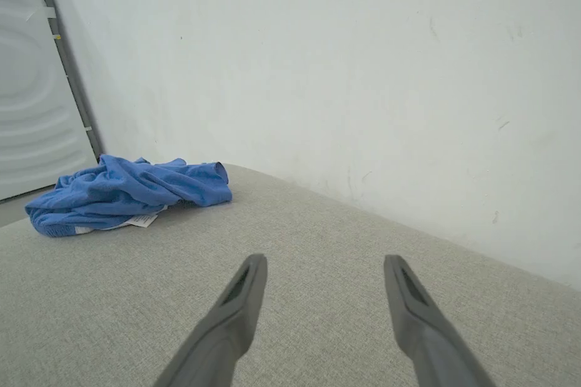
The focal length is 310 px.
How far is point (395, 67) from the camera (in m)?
0.452
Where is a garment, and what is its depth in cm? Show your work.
Pixel: (125, 190)
Endpoints: (123, 158), (131, 224)
Apparent span = √((131 − 123)² + (224 − 158)²) = 66 px
Real span ≈ 7.7 cm
Distance = focal length × real span / apparent span = 310 × 7.7 / 66 = 36.2 cm
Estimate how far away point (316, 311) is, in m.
0.252
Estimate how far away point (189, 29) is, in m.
0.726
